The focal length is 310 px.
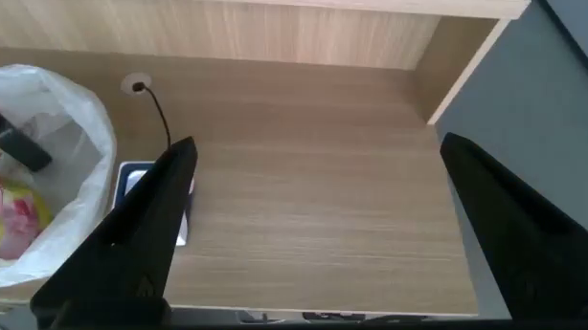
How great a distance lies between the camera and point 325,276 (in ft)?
1.493

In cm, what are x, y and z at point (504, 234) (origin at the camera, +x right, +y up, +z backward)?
(5.7, -1.9, -8.4)

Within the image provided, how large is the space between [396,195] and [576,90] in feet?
6.017

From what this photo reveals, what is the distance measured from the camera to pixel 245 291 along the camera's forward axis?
438 mm

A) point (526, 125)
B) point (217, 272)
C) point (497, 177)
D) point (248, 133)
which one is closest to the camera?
point (497, 177)

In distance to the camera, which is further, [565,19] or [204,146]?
[565,19]

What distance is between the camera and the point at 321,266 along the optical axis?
0.461 meters

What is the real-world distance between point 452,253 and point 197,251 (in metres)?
0.391

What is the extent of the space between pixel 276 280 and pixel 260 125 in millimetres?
270

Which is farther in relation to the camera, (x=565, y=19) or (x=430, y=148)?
(x=565, y=19)

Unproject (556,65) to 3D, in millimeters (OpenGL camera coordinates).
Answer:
(1483, 563, -1746)

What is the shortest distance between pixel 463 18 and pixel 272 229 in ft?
1.456

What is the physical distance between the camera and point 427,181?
0.543 m

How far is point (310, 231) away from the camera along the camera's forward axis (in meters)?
0.485

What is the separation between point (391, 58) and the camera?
64.4 centimetres

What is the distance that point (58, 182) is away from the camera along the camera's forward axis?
0.492 m

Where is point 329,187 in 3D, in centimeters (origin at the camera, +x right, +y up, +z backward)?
(5.9, -3.7, -52.2)

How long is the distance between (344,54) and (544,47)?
184.7cm

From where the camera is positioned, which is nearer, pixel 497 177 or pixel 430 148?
pixel 497 177

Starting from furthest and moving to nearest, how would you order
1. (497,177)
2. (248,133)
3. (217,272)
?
(248,133), (217,272), (497,177)

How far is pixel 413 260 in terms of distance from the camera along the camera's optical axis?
18.76 inches

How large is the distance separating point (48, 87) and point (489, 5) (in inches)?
24.13

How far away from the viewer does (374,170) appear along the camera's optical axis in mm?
543
